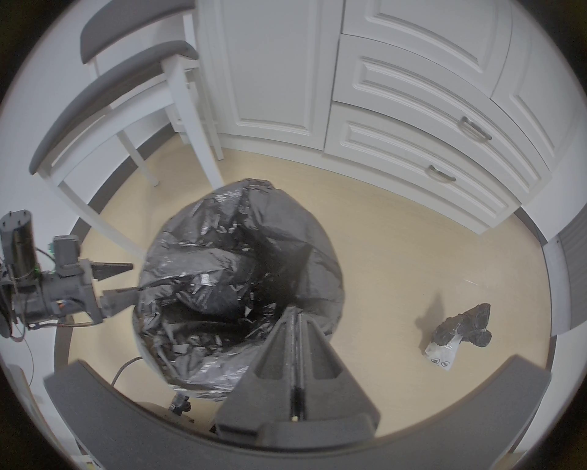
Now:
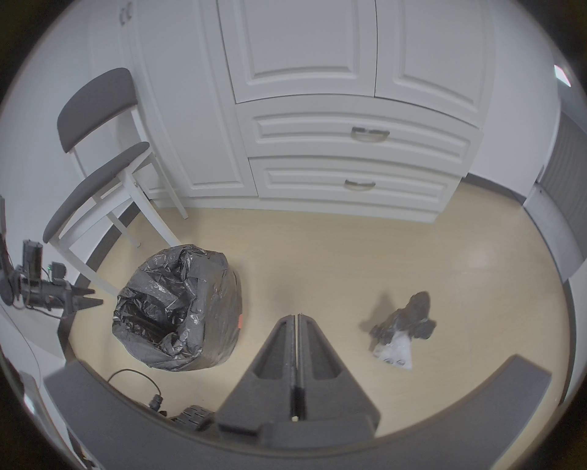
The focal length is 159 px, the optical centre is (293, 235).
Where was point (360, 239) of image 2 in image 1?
[422, 231]
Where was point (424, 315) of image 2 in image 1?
[484, 325]
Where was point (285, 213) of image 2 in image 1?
[346, 179]
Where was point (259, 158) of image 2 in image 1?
[346, 106]
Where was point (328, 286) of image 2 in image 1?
[392, 274]
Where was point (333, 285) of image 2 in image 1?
[397, 274]
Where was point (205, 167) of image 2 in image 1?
[266, 100]
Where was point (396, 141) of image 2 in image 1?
[491, 149]
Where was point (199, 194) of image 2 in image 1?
[244, 133]
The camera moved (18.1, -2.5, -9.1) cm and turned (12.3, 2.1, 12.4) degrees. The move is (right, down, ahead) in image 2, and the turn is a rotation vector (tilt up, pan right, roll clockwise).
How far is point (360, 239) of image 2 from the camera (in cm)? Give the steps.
Same point in image 1: (422, 231)
Lens distortion: too large to triangulate
Depth by eye ≈ 57.2 cm
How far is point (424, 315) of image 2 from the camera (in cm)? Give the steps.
Same point in image 1: (484, 325)
Lens distortion: too large to triangulate
Depth by eye ≈ 24.3 cm
